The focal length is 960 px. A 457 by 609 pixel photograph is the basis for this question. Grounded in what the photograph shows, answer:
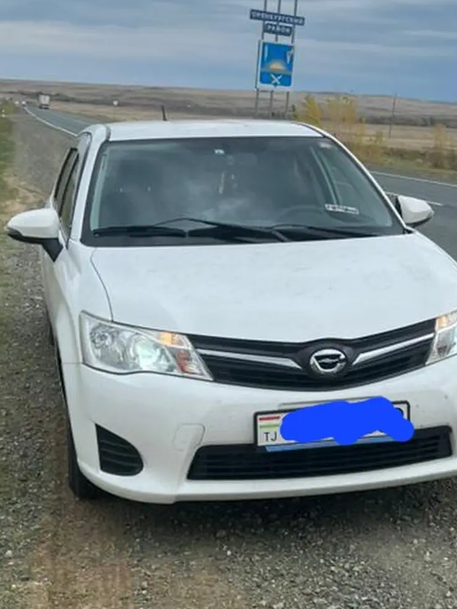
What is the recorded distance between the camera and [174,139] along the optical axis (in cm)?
565

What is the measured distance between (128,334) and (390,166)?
1226 inches

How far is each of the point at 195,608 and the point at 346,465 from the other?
86 cm

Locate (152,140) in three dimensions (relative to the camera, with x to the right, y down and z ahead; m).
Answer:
(-0.44, -0.94, 5.68)

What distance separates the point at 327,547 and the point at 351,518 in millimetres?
289

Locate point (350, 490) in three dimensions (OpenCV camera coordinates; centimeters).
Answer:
(49, 75, 380)

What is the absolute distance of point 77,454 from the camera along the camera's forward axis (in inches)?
159

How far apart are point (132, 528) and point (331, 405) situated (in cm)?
104

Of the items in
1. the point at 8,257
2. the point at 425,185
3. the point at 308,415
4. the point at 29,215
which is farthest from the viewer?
the point at 425,185

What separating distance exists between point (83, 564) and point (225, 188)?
2343mm

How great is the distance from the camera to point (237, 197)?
525 cm

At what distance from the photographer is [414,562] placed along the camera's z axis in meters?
3.68

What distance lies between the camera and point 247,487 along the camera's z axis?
3.73 meters

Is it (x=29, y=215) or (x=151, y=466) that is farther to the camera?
(x=29, y=215)

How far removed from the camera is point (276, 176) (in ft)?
17.9

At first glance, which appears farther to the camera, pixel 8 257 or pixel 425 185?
pixel 425 185

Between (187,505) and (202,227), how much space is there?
1455 mm

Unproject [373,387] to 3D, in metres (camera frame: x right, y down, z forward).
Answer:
(0.57, 0.33, 3.77)

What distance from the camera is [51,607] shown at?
133 inches

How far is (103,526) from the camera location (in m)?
4.06

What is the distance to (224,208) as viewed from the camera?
514cm

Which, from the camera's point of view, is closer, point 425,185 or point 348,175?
point 348,175

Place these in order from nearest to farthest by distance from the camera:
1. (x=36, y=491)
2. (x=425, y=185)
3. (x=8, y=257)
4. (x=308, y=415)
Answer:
(x=308, y=415) → (x=36, y=491) → (x=8, y=257) → (x=425, y=185)
